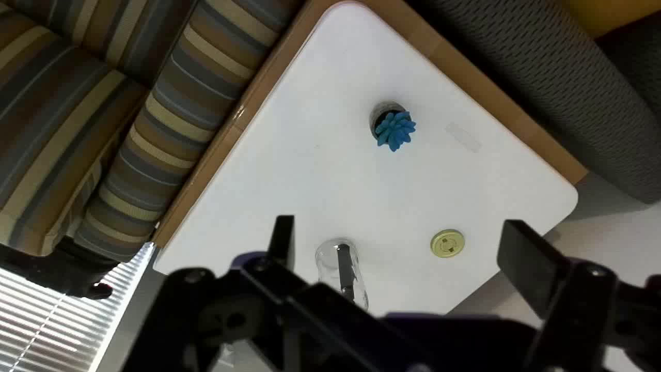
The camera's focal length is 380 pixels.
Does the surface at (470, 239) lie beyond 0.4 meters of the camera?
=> yep
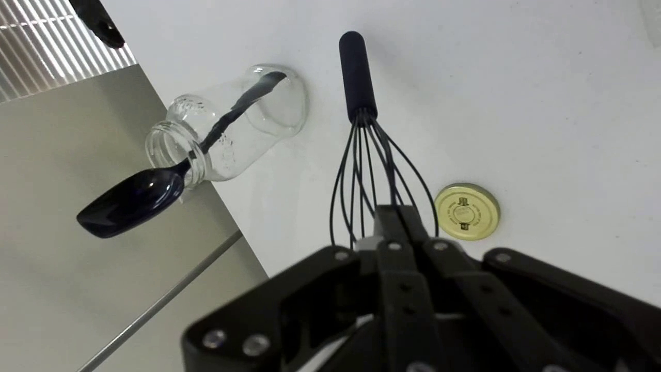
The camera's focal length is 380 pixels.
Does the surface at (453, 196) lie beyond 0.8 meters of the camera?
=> nope
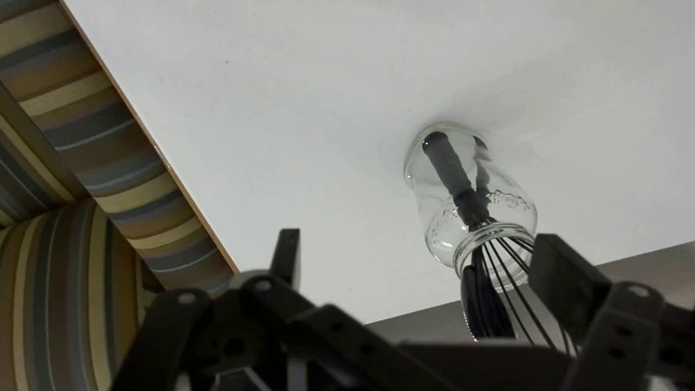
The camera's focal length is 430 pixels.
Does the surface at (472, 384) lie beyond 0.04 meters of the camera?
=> yep
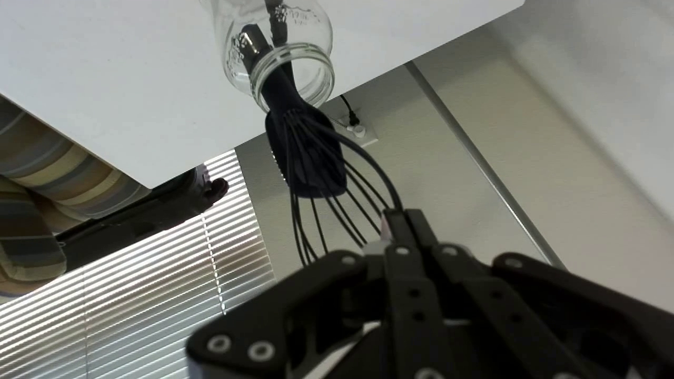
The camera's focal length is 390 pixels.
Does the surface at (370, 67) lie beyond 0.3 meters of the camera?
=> yep
